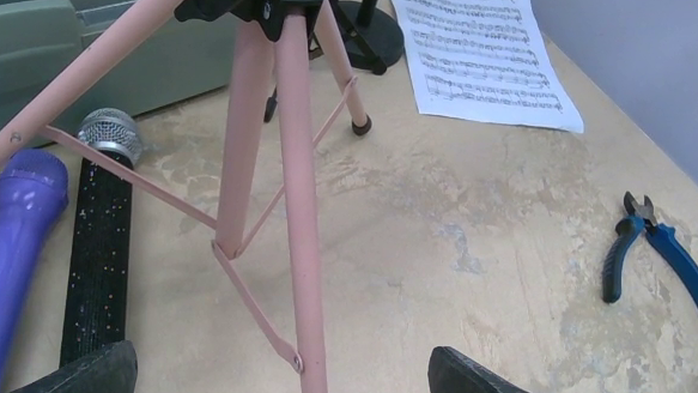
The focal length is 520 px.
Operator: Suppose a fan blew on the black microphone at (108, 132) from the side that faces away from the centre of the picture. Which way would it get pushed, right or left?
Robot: Right.
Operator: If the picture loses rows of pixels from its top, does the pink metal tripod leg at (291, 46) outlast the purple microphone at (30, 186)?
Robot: No.
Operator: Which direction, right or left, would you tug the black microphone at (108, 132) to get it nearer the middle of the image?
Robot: Right.
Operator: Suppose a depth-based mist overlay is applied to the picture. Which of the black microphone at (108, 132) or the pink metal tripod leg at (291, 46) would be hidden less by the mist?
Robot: The pink metal tripod leg.
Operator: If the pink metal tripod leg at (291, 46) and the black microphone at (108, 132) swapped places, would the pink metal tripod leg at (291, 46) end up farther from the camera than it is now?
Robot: Yes.
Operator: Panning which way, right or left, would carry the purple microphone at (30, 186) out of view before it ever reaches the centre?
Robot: Right.
